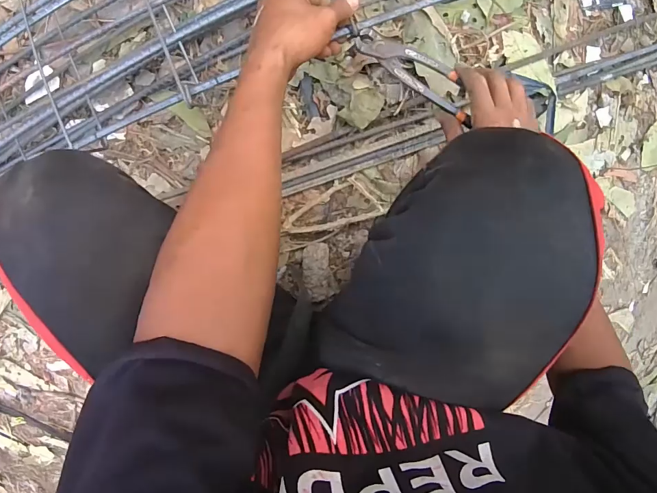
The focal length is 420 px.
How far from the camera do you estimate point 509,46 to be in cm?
51.2

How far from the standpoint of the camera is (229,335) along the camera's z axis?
0.246m

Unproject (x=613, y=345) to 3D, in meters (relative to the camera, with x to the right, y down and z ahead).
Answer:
(0.280, 0.106, 0.336)

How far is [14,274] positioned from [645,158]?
910 millimetres

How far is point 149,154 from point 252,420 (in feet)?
1.399

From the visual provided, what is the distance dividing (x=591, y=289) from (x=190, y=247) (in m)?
0.222

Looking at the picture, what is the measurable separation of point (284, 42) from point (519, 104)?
0.770 ft

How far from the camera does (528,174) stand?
172mm

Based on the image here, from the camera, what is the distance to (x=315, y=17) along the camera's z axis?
330 millimetres

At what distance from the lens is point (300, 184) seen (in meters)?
0.562

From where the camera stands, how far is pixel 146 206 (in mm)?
277

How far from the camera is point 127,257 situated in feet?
0.828

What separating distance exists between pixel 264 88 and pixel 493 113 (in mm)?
211

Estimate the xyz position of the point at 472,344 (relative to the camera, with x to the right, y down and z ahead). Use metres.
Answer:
(0.070, 0.049, 0.194)

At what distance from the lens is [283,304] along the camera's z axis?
1.374 feet

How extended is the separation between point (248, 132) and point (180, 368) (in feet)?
0.553

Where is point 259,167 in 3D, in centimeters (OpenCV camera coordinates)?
(-4.8, -5.5, 28.8)

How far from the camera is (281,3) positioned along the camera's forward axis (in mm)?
329
